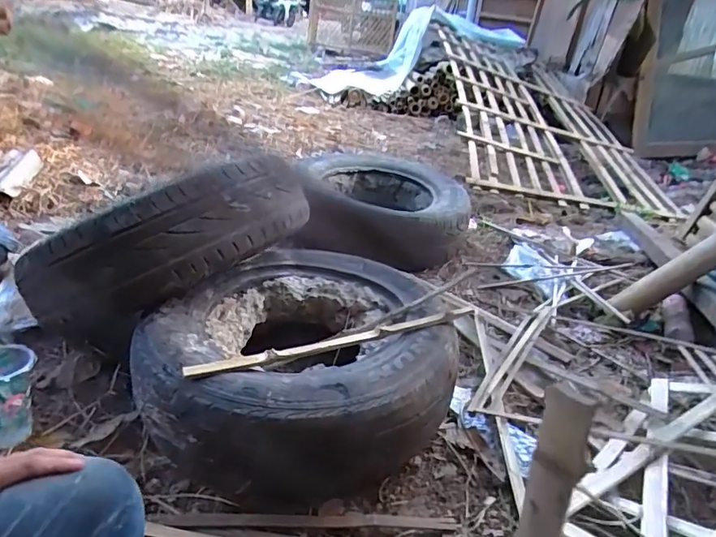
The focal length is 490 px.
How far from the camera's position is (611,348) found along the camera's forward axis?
4.294 ft

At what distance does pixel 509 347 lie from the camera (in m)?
1.160

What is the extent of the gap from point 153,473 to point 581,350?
104.2 cm

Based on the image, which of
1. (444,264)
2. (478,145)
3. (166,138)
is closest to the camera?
(444,264)

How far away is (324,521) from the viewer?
726mm

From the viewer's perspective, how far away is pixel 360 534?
2.373ft

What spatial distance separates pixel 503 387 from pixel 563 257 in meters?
0.882

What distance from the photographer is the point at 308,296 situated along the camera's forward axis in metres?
1.057

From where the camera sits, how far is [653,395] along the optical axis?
3.373ft

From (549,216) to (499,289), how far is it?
106.9 cm

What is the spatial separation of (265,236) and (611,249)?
1462 mm

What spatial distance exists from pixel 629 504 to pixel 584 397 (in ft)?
1.022

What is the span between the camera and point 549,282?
154.5cm

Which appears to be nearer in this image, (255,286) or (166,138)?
(255,286)

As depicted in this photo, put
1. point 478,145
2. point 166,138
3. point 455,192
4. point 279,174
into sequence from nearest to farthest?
point 279,174
point 455,192
point 166,138
point 478,145

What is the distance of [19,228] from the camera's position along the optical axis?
4.880ft

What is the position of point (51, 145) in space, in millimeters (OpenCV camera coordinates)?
(-1191, -478, 1891)

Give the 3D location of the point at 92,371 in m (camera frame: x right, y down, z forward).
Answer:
(-0.545, 0.212, 0.998)

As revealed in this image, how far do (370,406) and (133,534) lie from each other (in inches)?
13.18

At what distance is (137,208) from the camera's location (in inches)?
33.13

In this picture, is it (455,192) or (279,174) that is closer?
(279,174)

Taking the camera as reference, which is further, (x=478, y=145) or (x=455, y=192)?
(x=478, y=145)

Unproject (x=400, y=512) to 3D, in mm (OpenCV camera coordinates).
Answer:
(67, 385, 769)
